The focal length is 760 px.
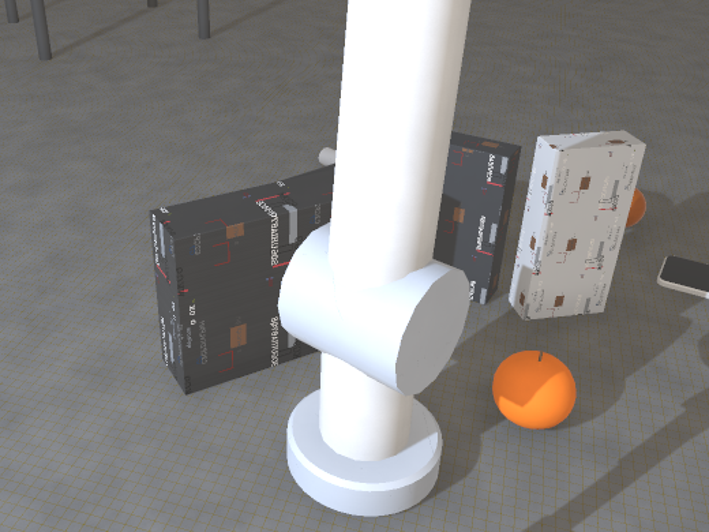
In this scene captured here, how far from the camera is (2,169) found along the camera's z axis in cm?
111.2

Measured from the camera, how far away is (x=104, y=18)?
193.7 centimetres

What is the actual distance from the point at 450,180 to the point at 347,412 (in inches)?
12.80

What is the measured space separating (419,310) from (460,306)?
0.06 meters

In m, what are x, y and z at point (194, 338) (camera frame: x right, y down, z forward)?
(-0.144, 0.066, 0.680)

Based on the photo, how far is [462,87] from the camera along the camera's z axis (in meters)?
1.52

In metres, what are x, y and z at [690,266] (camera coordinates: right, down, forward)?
(0.389, 0.000, 0.947)

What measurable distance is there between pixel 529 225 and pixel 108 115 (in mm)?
839

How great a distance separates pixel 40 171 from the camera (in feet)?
3.65

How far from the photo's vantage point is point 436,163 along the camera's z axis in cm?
49.5

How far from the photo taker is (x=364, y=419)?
58.4 centimetres

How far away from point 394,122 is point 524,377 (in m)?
0.30

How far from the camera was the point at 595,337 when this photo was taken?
827mm

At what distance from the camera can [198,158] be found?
3.863ft

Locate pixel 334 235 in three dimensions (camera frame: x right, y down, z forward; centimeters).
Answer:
(-1.4, -2.1, 53.0)

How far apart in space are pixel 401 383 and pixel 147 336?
34.9 centimetres

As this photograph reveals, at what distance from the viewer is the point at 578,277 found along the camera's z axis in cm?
83.3
